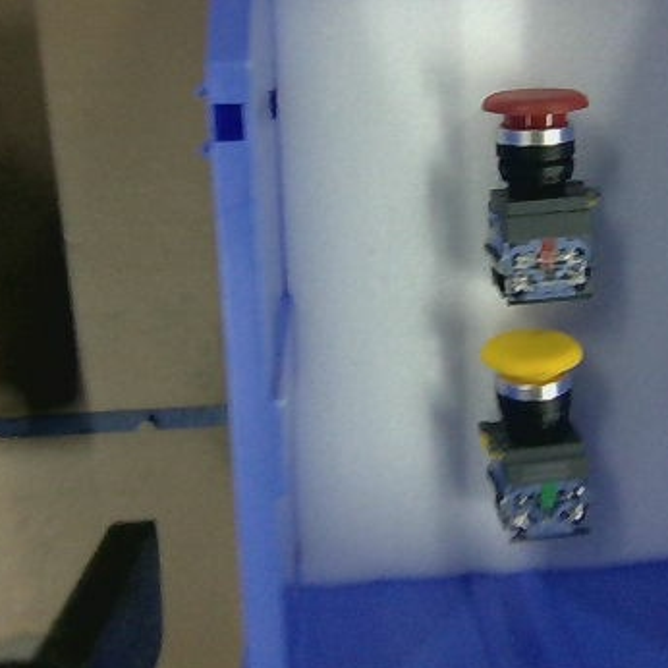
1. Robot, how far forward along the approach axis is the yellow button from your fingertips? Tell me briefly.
Close to 0.180 m.
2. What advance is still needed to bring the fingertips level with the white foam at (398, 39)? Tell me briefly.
0.197 m more.
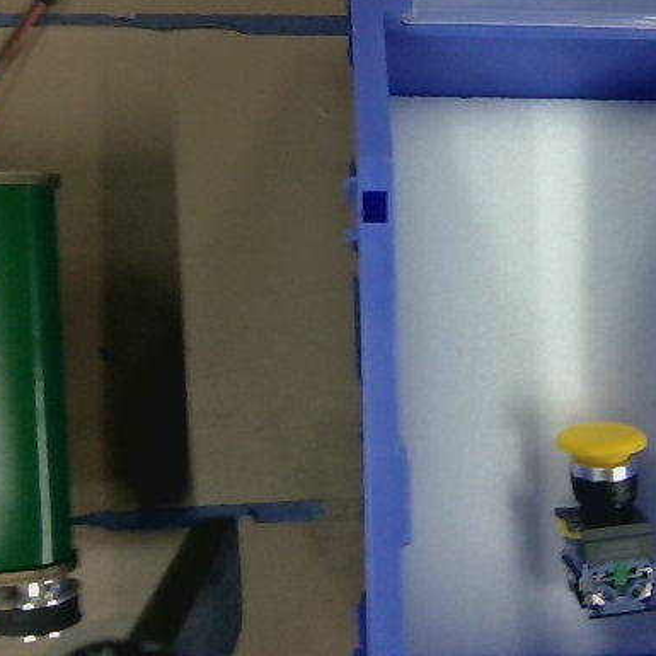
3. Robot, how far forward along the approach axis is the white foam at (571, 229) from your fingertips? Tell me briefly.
Close to 0.217 m.
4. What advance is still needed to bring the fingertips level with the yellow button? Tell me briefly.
0.179 m more.
